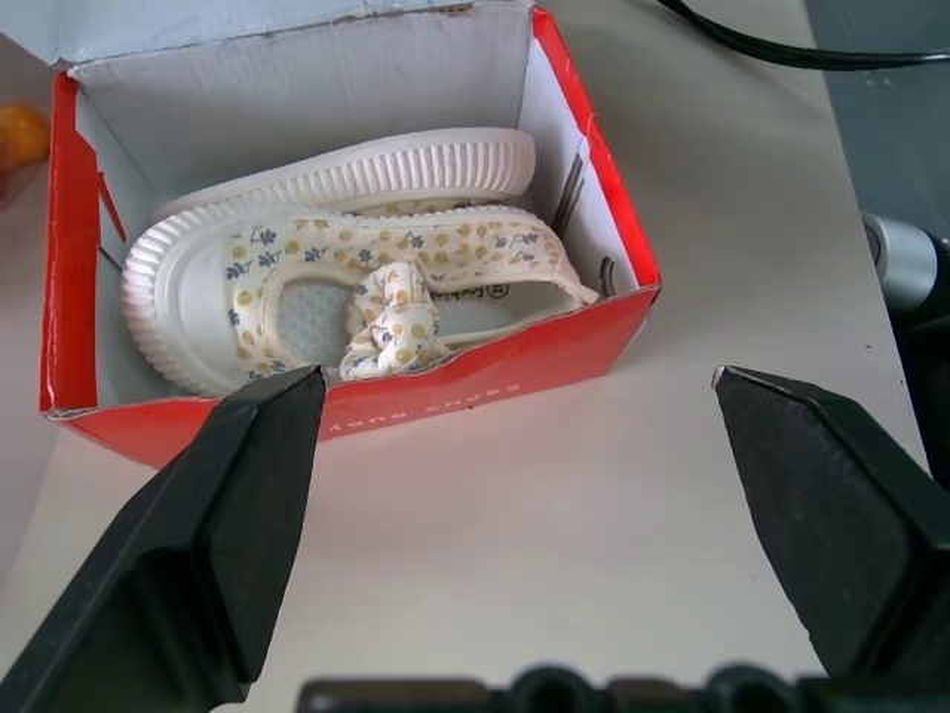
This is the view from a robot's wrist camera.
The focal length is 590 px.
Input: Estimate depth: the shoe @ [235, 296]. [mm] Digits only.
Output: 199
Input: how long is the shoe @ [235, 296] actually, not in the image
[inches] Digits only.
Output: 6.1
